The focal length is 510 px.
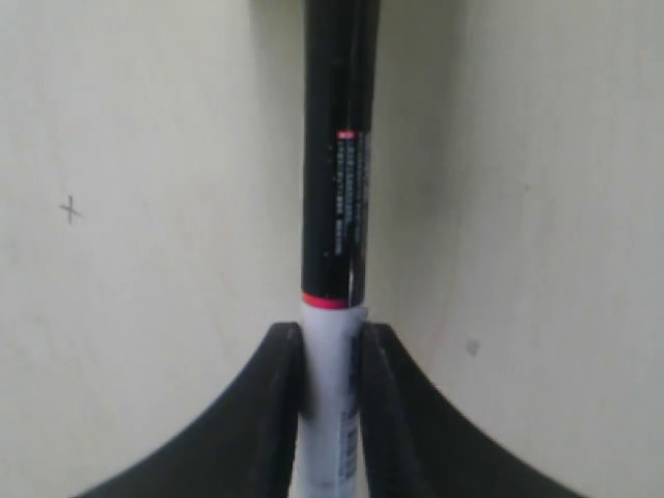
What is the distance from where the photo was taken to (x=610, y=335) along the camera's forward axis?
0.133 metres

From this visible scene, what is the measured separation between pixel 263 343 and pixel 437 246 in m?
0.060

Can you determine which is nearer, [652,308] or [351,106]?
[351,106]

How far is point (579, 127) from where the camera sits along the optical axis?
0.409 ft

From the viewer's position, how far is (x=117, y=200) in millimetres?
166

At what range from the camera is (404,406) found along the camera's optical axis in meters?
0.082

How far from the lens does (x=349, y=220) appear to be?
0.324 feet

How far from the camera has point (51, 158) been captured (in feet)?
0.556

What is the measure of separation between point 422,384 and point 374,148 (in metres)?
0.070

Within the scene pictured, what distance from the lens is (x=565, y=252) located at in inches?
5.18

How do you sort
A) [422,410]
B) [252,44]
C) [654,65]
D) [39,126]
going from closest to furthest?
[422,410] → [654,65] → [252,44] → [39,126]

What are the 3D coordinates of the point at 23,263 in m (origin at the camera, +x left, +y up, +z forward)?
(0.108, -0.013, 0.182)

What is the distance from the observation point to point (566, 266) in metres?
0.132

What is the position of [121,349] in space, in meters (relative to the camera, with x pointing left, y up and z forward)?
(0.072, -0.043, 0.178)

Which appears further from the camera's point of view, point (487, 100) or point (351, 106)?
point (487, 100)

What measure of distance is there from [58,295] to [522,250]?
154 millimetres

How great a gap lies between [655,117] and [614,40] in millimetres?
20

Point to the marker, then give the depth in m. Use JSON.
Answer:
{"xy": [334, 219], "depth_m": 0.098}
